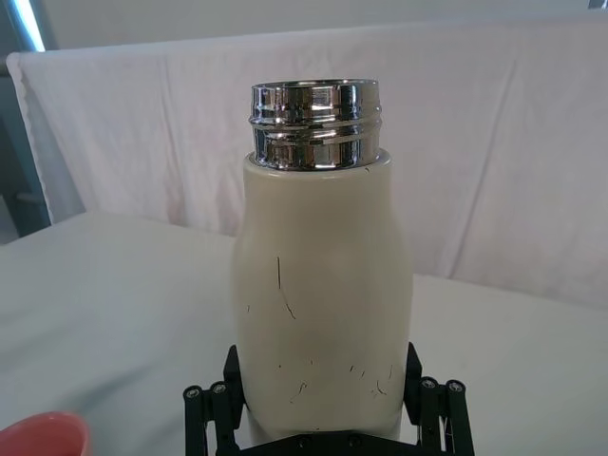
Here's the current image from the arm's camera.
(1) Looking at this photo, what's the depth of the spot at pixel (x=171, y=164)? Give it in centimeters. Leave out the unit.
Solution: 71.5
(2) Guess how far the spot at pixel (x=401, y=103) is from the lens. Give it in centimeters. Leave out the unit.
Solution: 48.4
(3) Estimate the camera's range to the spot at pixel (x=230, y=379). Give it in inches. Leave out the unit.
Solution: 6.1
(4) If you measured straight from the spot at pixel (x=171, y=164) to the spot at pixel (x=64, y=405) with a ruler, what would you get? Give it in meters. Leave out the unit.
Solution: 0.477
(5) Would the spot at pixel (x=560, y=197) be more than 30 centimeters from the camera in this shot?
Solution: Yep
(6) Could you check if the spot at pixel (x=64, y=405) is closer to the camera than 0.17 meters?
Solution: Nope
